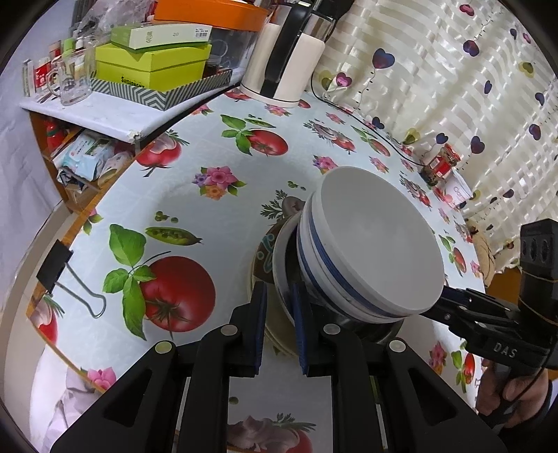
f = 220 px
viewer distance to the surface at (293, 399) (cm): 14
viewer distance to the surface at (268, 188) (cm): 26
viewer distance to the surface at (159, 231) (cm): 18
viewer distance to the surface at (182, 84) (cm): 31
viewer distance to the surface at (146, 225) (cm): 18
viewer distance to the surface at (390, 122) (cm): 54
